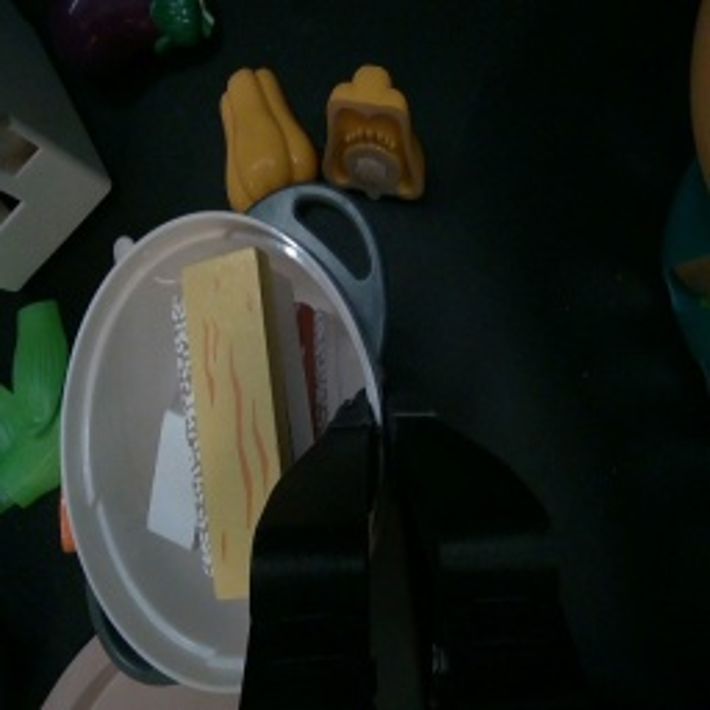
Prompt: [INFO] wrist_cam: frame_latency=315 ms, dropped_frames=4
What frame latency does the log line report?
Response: The log line reports a frame latency of 315 ms.

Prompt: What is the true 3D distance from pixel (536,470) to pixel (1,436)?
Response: 261 millimeters

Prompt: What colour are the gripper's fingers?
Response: The gripper's fingers are black.

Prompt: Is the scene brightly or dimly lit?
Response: The scene is dimly lit.

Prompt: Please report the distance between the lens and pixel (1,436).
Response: 218 millimeters

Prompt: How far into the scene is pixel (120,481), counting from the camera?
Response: 145 millimeters

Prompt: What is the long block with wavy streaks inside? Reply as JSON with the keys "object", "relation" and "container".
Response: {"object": "long block with wavy streaks", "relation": "in", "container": "oval container with handles"}

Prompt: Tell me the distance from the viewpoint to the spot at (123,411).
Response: 146 millimeters

